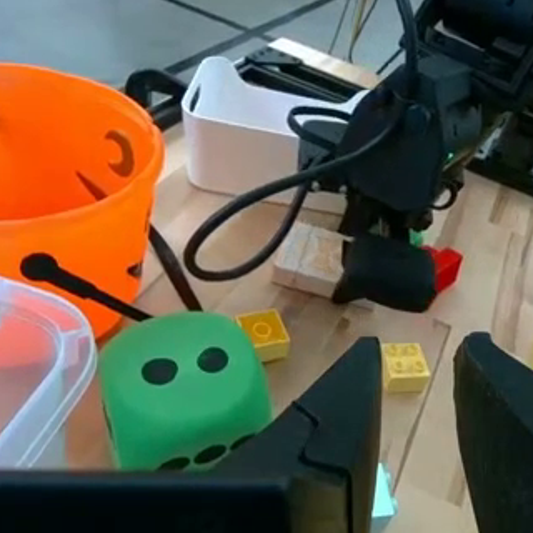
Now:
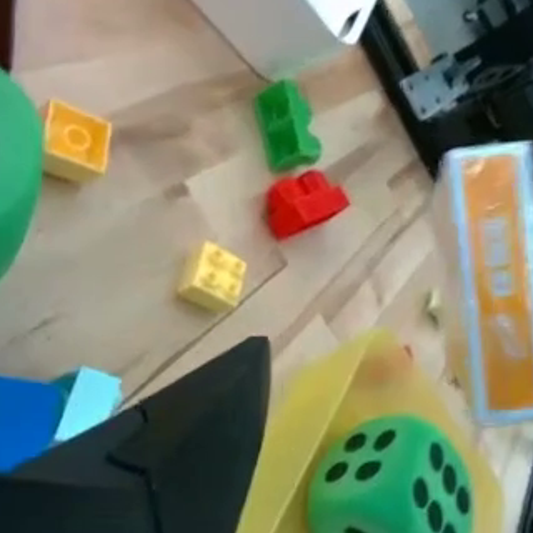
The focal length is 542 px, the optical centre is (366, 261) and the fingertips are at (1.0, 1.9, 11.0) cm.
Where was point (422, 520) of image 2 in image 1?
out of view
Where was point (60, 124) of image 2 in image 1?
[249, 327]
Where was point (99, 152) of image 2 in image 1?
[279, 330]
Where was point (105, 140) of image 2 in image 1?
[278, 321]
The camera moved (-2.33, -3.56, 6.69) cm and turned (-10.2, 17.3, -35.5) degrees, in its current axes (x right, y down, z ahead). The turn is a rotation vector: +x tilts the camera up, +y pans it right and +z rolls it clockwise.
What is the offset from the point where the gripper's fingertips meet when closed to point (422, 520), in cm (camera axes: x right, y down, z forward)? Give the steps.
Match in image 1: out of view, so can't triangulate
Estimated depth ≈ 30.8 cm
Right of the camera = (x - centre x) * depth / focal length = (422 - 366) * 30.8 / 542 = 3.2 cm
Down from the camera = (y - centre y) * depth / focal length = (520 - 261) * 30.8 / 542 = 14.7 cm
From the fingertips = (right, down, depth) - fingertips = (3.2, 14.7, 30.8) - (1.0, 1.9, 11.0) = (2.2, 12.8, 19.8) cm
Is that point where the fingertips would close? no
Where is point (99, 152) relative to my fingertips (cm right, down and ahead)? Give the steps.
Match in image 1: (279, 330)
Lens distortion: small
With the camera's turn undone = (279, 330) rotated by (10.2, -17.3, 35.5) degrees = (110, 117)
Parallax in y = 117 - 152 = -35 px
Pixels from centre = 117 - 261 = -144 px
Depth = (focal length * move down - pixels from centre * move ahead) / parallax = (542 * (-3.56) - (-144) * 6.69) / (-35) = (-1929.52 - (-963.36)) / (-35) = -966.16 / (-35) = 27.6 cm
Right of the camera = (x - centre x) * depth / focal length = (99 - 366) * 27.6 / 542 = -13.6 cm
Down from the camera = (y - centre y) * depth / focal length = (152 - 261) * 27.6 / 542 = -5.6 cm
From the fingertips = (right, down, depth) - fingertips = (-13.6, -5.6, 27.6) - (1.0, 1.9, 11.0) = (-14.6, -7.5, 16.6) cm
Is that point where the fingertips would close? no
